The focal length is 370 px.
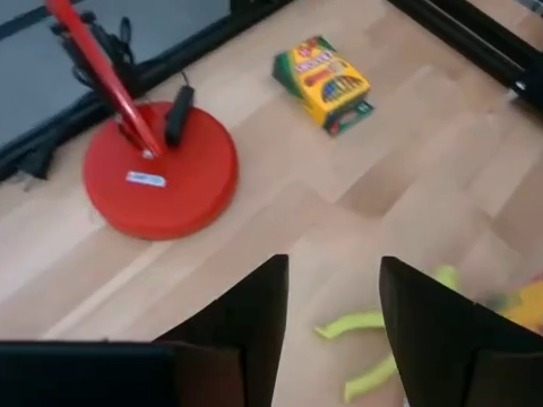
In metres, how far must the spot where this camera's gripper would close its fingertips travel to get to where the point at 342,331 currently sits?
0.237

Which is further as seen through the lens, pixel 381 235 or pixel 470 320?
pixel 381 235

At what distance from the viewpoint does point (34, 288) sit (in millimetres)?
334

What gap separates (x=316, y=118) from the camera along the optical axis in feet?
1.399

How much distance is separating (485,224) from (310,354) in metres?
0.244

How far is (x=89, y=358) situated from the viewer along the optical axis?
0.119 ft

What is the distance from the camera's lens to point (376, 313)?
32.5 centimetres

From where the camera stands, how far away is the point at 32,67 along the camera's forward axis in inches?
58.11

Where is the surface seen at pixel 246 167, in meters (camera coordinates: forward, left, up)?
(0.400, 0.027, 0.038)

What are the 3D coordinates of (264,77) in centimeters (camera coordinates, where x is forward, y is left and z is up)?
(45.4, 0.8, 15.5)

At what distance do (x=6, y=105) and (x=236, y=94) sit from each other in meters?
1.319

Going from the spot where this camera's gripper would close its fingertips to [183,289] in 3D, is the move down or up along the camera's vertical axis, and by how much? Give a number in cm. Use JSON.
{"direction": "down", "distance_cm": 5.9}

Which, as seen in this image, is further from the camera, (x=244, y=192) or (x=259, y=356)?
(x=244, y=192)

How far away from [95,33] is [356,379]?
34.7 cm

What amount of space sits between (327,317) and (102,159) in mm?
261

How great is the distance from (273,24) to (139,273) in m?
0.360

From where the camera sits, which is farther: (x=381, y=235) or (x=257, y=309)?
(x=381, y=235)

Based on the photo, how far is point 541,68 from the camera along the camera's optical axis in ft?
1.499

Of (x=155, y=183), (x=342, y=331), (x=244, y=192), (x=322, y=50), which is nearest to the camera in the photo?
(x=342, y=331)

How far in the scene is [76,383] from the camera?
3.8 centimetres

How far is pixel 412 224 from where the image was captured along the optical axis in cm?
38.7

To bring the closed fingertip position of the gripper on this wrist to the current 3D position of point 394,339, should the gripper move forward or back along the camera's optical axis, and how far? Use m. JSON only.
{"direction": "back", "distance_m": 0.018}

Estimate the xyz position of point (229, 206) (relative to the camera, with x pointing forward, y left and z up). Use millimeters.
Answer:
(380, 43, -3)

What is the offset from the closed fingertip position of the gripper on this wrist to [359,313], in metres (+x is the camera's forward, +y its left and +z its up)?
(0.217, -0.061, -0.080)

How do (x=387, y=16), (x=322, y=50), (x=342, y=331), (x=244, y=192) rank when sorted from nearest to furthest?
(x=342, y=331), (x=244, y=192), (x=322, y=50), (x=387, y=16)

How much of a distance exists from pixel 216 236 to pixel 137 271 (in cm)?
7.8

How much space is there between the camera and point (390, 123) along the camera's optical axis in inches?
17.36
